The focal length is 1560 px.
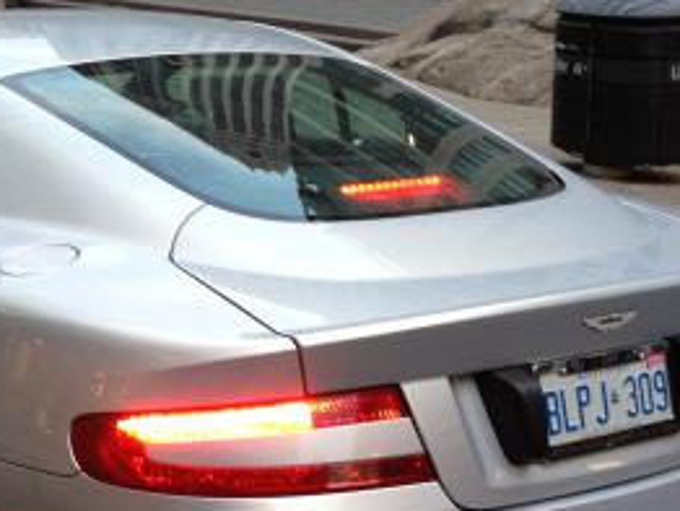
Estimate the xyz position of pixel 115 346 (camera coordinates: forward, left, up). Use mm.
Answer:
(2684, 389, -157)

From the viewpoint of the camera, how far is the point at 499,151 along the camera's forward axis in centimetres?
402

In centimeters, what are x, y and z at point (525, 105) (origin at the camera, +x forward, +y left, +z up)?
(1535, -177, 144)

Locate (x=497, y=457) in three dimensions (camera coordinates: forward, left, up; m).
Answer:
(2.79, -0.28, -0.36)

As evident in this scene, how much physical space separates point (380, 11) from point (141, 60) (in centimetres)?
2804

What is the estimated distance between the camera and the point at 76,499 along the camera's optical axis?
8.76ft

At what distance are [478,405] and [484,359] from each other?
8cm

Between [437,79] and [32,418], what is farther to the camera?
[437,79]

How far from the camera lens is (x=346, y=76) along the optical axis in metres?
4.25

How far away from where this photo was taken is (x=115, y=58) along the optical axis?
12.9 feet

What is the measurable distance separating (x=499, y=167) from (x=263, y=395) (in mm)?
1418

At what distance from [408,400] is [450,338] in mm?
137

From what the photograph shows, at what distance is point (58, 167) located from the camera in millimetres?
3334

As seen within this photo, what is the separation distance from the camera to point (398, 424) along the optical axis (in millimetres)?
2698

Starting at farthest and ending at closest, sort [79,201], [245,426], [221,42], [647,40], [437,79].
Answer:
1. [437,79]
2. [647,40]
3. [221,42]
4. [79,201]
5. [245,426]

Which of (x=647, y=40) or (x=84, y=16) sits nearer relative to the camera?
(x=84, y=16)

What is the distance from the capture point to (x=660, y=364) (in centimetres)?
311

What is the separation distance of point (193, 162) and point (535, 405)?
99cm

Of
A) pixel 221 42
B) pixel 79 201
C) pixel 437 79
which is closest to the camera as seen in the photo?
pixel 79 201

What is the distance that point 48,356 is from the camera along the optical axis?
9.04ft

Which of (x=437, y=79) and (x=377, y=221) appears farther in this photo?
(x=437, y=79)

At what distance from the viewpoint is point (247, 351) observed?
2623 millimetres

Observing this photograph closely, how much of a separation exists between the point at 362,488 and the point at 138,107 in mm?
1344
